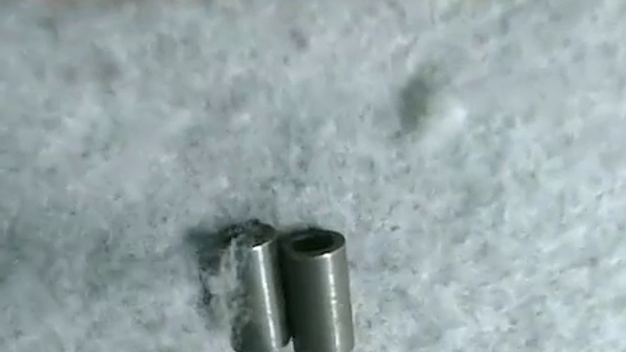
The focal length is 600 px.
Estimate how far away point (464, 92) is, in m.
0.15
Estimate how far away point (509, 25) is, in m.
0.14
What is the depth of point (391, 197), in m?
0.16
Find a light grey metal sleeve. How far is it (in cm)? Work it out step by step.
Position in the image: (314, 264)
Edge pixels: (285, 298), (350, 290)
Span in pixels = √((350 - 285)² + (298 - 290)²) = 65 px
Actual span ≈ 1.8 cm
Distance = focal length × actual span / span in pixels = 600 × 1.8 / 65 = 16.6 cm
